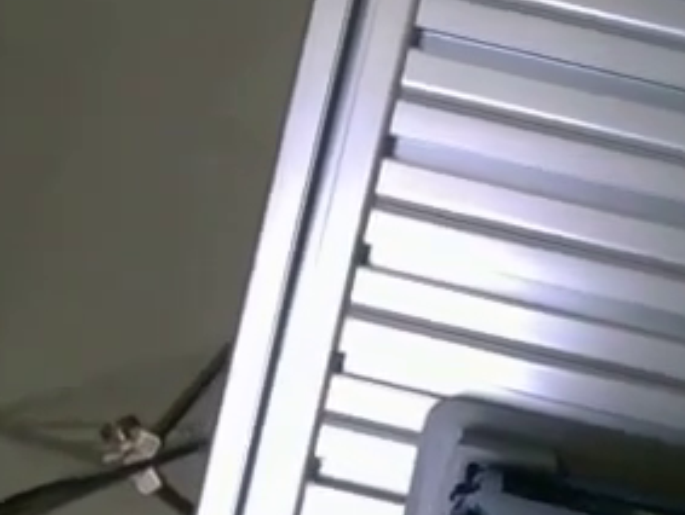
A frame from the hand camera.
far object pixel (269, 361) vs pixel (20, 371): pixel (20, 371)
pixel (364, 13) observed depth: 0.36 m
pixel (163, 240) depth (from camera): 1.23 m
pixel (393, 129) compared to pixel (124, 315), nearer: pixel (393, 129)
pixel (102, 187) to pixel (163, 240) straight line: 0.10 m
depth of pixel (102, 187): 1.25 m
